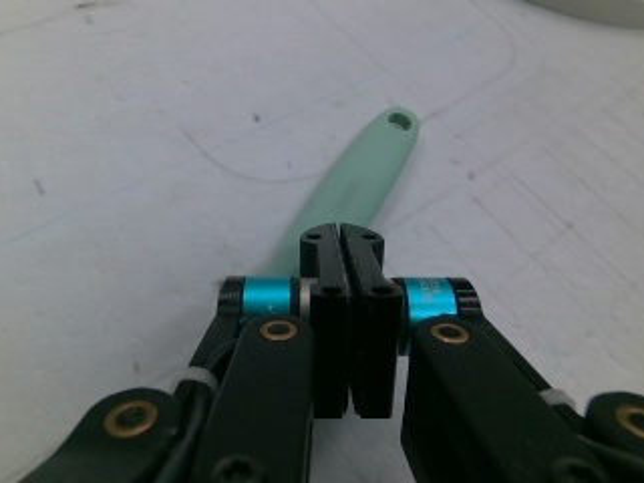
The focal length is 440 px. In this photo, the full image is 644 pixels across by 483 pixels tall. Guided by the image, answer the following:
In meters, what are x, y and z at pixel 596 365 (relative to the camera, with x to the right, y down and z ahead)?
(0.072, 0.032, 0.118)

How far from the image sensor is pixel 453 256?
0.127 m

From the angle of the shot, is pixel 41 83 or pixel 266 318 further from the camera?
pixel 41 83

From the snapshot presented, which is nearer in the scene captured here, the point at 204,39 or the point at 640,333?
the point at 640,333

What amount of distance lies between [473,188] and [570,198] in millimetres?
34

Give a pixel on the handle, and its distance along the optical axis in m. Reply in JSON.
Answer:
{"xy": [357, 182], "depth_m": 0.114}

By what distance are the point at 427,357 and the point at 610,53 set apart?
19.5 cm

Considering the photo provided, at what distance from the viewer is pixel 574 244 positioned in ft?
0.451

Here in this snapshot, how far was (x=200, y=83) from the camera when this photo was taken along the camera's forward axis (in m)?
0.141

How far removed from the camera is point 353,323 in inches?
3.07

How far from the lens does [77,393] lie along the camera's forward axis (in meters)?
0.090

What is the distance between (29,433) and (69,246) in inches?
1.71

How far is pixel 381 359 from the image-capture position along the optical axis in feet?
0.251

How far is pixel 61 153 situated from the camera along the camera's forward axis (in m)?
0.118

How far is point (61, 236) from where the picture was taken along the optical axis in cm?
10.7

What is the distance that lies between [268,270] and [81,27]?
0.373 feet

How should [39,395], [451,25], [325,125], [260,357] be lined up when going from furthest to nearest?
[451,25] → [325,125] → [39,395] → [260,357]

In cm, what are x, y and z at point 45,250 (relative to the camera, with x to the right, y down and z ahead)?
(-6.9, 0.2, 10.4)
